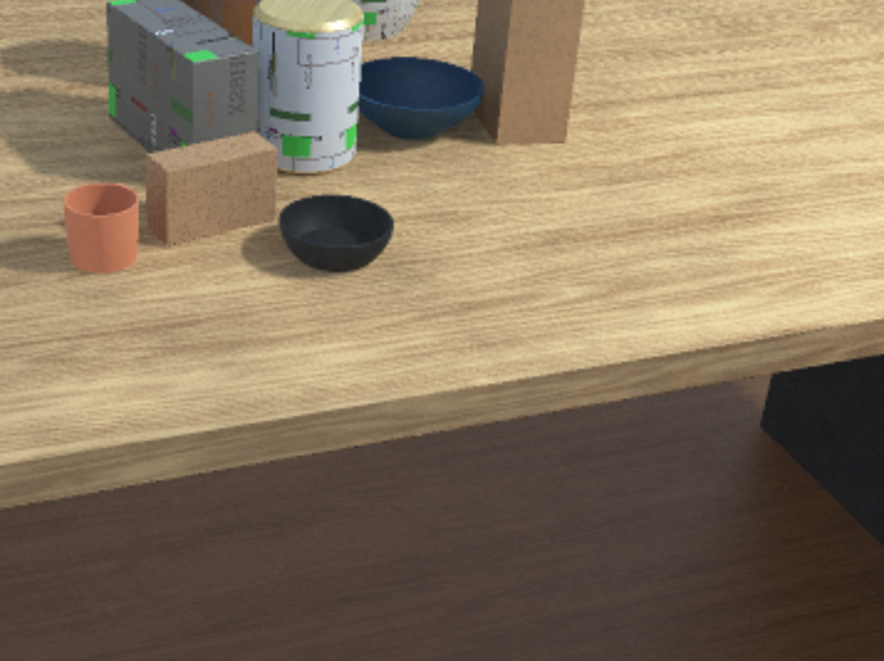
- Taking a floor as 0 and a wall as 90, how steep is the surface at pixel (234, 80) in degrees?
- Approximately 90°.
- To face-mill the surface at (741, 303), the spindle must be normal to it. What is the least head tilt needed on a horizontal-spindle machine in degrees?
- Approximately 90°.
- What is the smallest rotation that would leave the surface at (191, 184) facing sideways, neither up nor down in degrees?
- Approximately 0°.
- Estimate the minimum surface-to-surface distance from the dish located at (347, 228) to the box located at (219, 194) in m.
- Approximately 0.019 meters.
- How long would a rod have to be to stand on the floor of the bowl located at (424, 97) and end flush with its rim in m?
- Approximately 0.035 meters.
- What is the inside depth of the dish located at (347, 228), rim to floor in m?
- Approximately 0.019 meters.
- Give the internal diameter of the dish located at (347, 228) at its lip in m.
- Approximately 0.066 meters.
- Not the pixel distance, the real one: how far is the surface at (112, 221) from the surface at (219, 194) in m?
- Approximately 0.081 meters.
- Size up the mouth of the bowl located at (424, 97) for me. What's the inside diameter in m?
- Approximately 0.097 meters.
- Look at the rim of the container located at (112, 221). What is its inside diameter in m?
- Approximately 0.042 meters.
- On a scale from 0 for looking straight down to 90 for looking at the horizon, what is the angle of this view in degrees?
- Approximately 59°.
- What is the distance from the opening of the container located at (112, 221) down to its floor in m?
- Approximately 0.035 meters.
